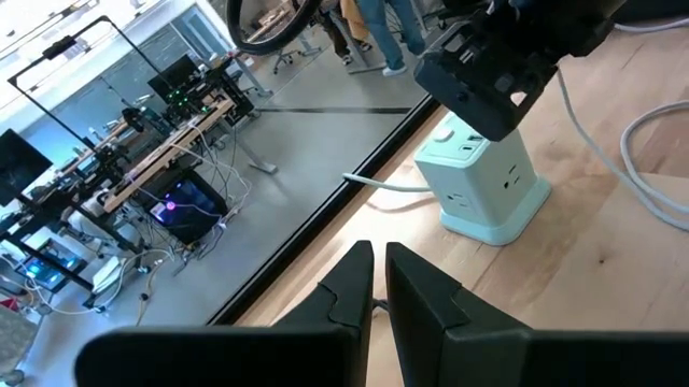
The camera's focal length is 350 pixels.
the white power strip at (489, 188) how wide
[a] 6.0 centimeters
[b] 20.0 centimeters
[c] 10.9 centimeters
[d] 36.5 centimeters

c

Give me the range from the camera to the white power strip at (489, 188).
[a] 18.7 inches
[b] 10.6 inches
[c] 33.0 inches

b

